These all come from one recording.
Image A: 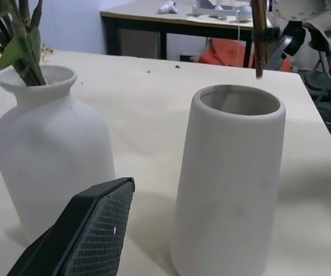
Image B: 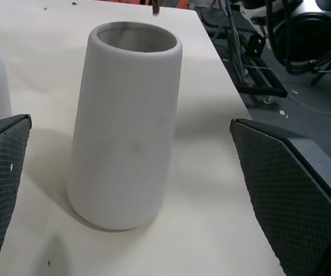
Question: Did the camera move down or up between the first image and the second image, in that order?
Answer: Down

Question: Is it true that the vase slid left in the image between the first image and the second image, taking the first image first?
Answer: Yes

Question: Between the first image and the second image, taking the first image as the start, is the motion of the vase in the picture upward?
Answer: Yes

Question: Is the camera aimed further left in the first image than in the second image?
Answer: Yes

